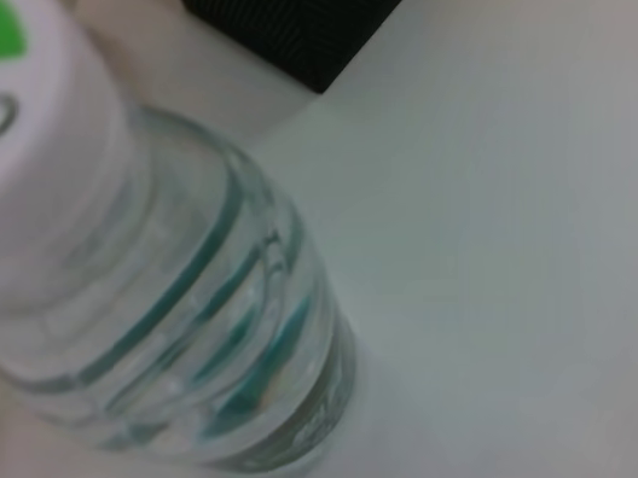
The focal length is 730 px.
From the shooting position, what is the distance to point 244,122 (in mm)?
274

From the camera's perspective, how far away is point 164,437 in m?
0.129

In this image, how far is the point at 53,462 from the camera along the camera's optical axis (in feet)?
0.790

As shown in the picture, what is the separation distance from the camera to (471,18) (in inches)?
10.84

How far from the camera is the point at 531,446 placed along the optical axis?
8.72 inches

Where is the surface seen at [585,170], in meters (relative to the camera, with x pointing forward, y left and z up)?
(0.249, -0.090, 0.023)

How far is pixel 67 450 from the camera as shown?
9.51 inches

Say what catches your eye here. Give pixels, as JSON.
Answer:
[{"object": "bottle", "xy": [163, 333]}]

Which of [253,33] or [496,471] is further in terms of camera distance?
[253,33]

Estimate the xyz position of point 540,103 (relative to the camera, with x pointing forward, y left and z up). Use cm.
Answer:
(25.9, -7.8, 4.8)

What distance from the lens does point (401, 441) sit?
22.7 centimetres

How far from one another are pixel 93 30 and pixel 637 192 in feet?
0.702

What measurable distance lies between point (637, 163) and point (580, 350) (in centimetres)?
6.8

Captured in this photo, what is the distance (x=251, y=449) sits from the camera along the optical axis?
0.154 metres

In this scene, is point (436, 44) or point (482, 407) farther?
point (436, 44)

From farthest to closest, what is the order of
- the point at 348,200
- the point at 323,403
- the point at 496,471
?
the point at 348,200
the point at 496,471
the point at 323,403

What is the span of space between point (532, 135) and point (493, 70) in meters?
0.030

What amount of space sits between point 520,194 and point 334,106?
7.5cm
